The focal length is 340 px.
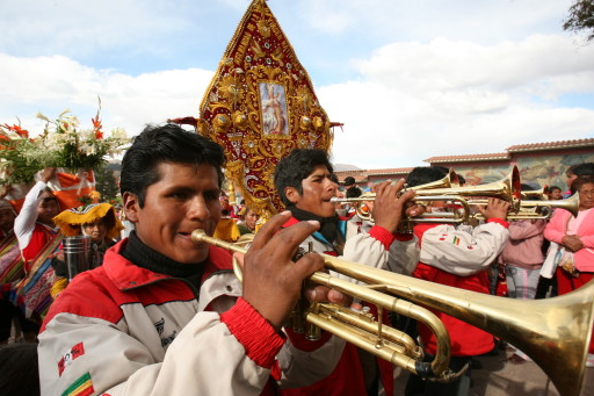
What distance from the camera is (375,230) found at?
7.44ft

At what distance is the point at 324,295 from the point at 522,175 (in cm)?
2382

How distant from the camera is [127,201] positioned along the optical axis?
1.54 meters

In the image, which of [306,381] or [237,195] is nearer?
[306,381]

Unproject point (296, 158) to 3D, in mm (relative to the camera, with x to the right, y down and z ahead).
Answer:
(-6, -336, 2904)

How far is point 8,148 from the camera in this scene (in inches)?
151

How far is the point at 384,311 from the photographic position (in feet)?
3.60

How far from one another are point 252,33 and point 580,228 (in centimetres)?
463

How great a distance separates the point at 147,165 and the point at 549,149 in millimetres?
23406

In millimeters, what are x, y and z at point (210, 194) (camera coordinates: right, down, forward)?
(-389, -15, 1521)

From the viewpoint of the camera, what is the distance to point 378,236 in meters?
2.22

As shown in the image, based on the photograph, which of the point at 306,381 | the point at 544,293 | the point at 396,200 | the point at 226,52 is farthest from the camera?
the point at 544,293

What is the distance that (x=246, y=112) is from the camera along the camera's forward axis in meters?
3.77

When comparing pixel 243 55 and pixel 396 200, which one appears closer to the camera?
pixel 396 200

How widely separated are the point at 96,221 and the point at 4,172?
1376mm

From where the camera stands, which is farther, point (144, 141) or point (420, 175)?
point (420, 175)

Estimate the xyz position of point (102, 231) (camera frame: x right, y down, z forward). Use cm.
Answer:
(-211, 37, 366)

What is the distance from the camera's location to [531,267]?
15.7 ft

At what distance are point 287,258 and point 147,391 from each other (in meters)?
0.45

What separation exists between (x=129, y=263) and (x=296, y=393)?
1.17 m

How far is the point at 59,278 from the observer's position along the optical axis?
3.25m

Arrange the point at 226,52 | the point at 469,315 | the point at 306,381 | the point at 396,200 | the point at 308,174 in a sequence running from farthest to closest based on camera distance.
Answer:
the point at 226,52 → the point at 308,174 → the point at 396,200 → the point at 306,381 → the point at 469,315

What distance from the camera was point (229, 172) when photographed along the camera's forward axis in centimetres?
370
